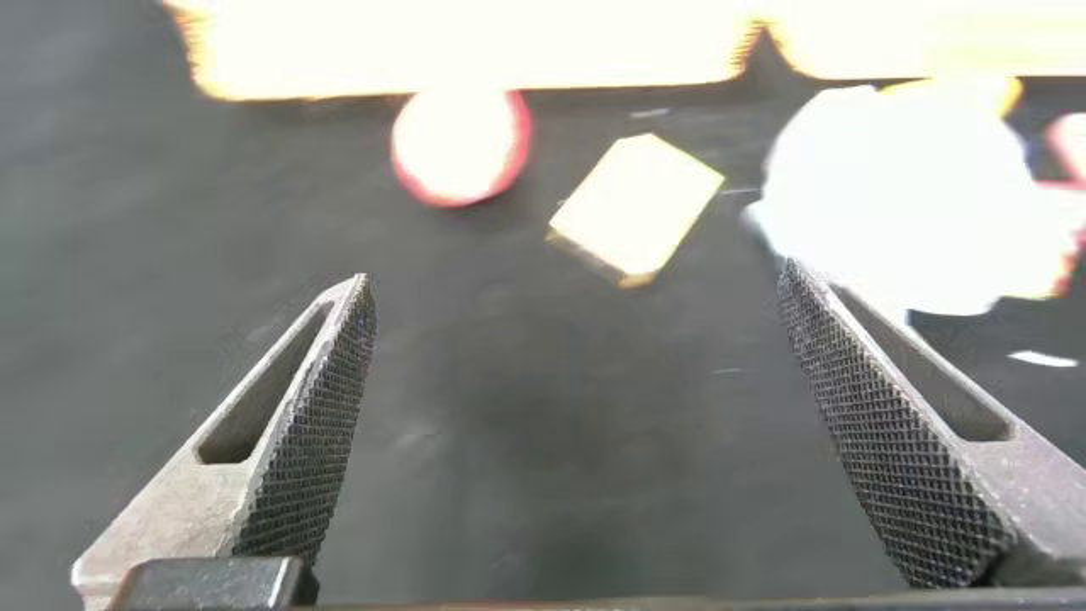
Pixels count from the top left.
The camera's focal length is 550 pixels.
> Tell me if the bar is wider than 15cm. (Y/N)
N
